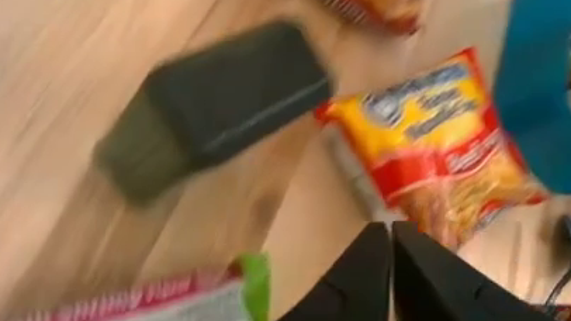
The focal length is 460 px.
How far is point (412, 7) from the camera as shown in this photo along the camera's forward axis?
26.1 cm

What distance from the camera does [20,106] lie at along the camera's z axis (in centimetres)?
18.4

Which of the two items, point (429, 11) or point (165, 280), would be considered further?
point (429, 11)

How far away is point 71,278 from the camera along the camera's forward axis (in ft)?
0.59

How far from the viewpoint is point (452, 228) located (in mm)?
227

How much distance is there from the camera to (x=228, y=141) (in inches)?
5.08

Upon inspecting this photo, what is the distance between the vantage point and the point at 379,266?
78mm

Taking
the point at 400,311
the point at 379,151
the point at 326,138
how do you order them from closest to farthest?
the point at 400,311 < the point at 379,151 < the point at 326,138

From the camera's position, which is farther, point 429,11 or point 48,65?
point 429,11

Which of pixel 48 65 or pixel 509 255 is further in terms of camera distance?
pixel 509 255

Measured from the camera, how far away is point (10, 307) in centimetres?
16.8

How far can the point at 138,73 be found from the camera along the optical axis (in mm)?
208

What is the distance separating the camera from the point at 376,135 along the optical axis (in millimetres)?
218

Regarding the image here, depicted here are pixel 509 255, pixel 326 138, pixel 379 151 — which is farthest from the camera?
pixel 509 255

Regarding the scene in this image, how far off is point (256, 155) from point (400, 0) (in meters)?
0.12

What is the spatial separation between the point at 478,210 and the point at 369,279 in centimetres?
19.4

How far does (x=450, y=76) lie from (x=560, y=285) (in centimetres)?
19.9

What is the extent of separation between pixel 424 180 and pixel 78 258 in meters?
0.15

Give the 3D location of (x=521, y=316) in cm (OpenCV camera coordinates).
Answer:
(3.2, 2.2, 5.9)

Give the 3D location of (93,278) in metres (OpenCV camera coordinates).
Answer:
(-0.071, 0.044, 0.182)

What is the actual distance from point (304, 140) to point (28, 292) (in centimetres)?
13.4

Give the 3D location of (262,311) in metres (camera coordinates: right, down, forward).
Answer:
(-0.009, 0.060, 0.183)

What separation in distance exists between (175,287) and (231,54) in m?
0.09
